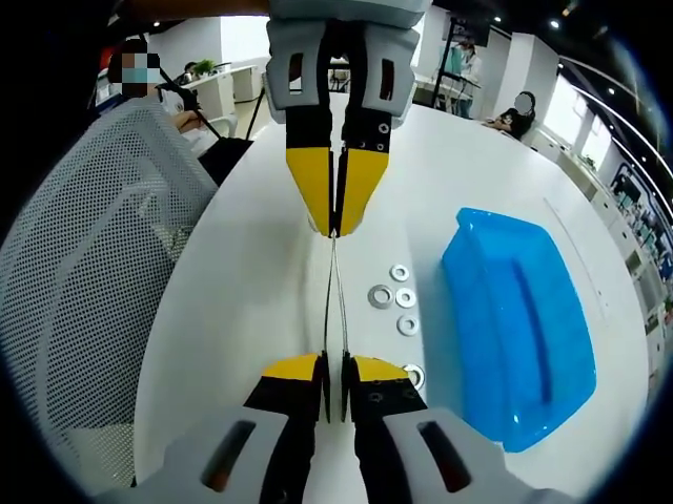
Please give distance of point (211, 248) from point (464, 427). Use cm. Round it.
21 centimetres
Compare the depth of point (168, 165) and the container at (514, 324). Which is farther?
Point (168, 165)
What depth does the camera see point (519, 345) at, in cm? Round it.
13 centimetres
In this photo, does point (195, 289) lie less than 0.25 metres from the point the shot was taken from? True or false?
True
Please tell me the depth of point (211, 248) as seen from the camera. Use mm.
173 millimetres
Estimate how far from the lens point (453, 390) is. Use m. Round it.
0.12 metres
